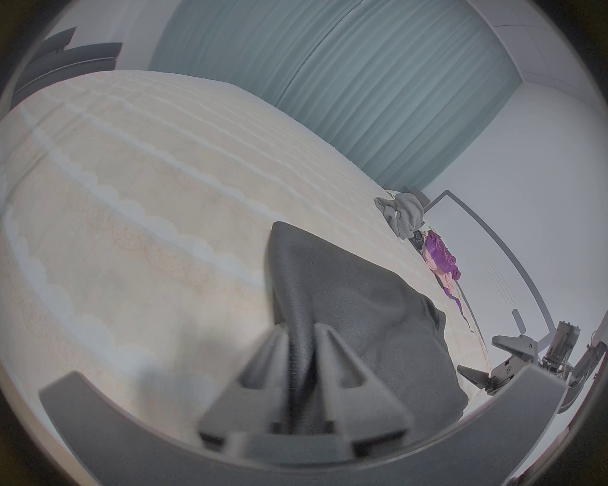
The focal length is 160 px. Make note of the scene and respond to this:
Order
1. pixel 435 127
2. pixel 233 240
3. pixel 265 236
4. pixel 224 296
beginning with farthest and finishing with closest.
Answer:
pixel 435 127, pixel 265 236, pixel 233 240, pixel 224 296

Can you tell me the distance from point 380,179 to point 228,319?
72.14 inches

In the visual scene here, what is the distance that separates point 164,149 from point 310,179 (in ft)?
0.785

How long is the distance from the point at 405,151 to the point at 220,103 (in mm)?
1641

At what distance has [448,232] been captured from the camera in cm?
103.2

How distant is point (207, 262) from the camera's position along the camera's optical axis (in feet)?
0.323

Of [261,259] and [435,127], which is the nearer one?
[261,259]

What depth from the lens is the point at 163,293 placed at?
0.232ft

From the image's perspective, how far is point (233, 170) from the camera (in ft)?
0.576

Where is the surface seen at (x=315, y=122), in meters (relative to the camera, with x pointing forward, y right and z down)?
(1.232, 0.102, -1.058)

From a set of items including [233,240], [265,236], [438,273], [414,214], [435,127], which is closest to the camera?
[233,240]

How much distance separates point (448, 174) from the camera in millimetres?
1249

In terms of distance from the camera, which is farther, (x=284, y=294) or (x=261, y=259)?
(x=261, y=259)

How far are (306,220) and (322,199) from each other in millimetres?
91

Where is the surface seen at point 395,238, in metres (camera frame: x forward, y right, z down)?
(0.431, 0.261, -0.014)

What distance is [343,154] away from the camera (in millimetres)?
1407

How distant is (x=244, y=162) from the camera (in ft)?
0.658

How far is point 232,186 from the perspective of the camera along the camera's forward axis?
157mm

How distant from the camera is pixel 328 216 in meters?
0.246

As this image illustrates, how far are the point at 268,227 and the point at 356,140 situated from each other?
156.8 centimetres

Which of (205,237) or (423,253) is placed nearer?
(205,237)

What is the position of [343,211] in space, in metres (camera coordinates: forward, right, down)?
(0.297, 0.074, -0.059)

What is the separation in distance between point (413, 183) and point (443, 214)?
57.4 centimetres
